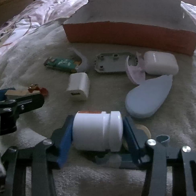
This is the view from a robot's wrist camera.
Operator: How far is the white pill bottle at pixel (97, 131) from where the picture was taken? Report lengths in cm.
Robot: That's 9.6 cm.
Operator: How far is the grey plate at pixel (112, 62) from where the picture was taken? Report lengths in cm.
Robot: That's 19.5 cm.
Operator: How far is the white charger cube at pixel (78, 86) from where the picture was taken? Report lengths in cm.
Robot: That's 15.0 cm.
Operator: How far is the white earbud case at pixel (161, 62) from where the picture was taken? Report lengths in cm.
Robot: That's 15.9 cm.
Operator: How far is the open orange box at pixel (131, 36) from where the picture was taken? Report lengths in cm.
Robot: That's 19.6 cm.
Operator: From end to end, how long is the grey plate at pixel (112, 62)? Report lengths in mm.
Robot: It measures roughly 71 mm.
